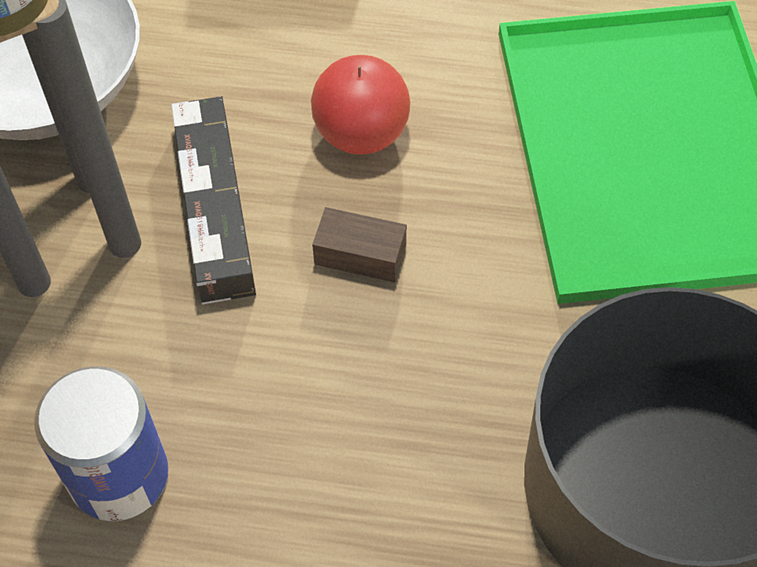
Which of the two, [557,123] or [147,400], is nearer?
[147,400]

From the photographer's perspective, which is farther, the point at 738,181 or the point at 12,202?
the point at 738,181

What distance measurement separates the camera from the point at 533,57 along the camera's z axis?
113.2 cm

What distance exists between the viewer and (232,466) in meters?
0.937

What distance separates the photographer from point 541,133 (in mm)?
1089

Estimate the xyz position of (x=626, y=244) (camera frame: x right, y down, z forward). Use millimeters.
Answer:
(203, -32, 1031)

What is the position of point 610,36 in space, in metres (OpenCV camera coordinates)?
(0.211, -0.224, 1.144)

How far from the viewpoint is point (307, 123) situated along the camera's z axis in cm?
110.0

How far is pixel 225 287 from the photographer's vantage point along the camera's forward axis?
99.3 centimetres

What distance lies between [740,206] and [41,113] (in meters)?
0.604

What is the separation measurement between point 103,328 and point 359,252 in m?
0.211

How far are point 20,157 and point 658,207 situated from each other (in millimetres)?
543

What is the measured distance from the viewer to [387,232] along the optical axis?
3.298 feet

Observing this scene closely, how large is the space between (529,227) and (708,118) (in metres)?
0.196

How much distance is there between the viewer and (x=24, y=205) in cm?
105.8

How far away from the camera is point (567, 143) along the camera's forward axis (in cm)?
108.3

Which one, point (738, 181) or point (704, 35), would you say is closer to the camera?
point (738, 181)
